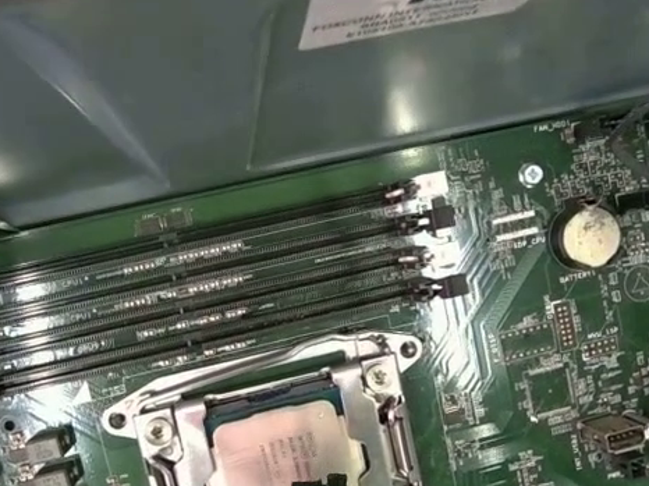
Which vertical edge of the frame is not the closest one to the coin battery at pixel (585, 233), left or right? left
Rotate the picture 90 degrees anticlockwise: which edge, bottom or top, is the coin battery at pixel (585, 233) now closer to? top
